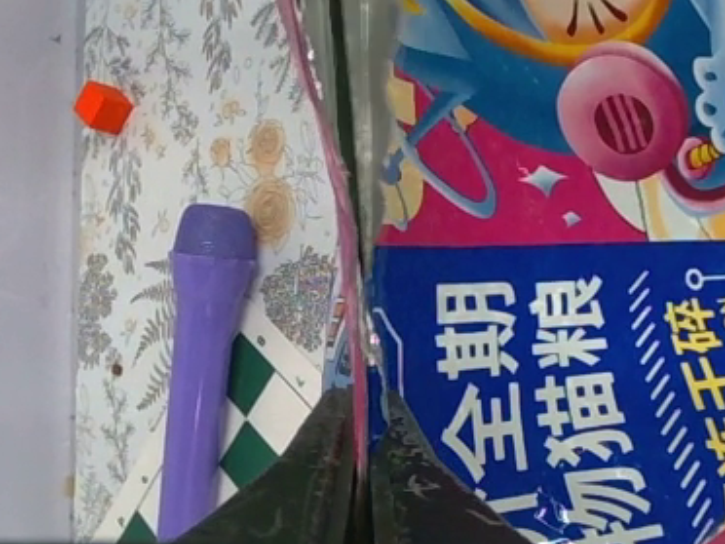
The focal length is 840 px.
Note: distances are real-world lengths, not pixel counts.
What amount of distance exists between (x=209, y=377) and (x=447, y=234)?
33.7 cm

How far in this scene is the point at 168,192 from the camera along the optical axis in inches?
22.01

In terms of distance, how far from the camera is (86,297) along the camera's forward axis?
1.967ft

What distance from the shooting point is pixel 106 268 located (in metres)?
0.590

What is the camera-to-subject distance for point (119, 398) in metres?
0.570

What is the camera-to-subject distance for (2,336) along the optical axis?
0.582m

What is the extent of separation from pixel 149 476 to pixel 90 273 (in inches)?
6.02

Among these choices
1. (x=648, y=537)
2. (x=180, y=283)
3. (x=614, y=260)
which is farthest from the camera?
(x=180, y=283)

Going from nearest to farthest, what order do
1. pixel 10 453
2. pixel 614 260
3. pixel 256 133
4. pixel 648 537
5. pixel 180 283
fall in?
pixel 648 537
pixel 614 260
pixel 180 283
pixel 256 133
pixel 10 453

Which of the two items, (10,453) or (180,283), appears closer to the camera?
(180,283)

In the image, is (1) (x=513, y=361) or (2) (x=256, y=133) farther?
(2) (x=256, y=133)

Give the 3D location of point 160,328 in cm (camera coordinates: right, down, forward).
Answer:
(-13.2, 3.7, 55.2)

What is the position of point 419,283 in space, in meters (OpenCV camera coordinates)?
(0.012, 0.003, 0.173)

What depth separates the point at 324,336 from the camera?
18.63 inches

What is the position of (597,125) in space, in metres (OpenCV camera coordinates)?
(0.053, -0.033, 0.191)

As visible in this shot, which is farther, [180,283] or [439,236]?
[180,283]

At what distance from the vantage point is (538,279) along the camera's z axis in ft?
0.602

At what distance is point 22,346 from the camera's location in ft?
1.951

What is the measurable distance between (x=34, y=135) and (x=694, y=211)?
0.533 meters

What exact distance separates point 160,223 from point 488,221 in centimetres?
41.3

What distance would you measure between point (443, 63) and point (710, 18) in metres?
0.076

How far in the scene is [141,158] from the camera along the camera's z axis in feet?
1.894

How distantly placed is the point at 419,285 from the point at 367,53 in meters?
0.056
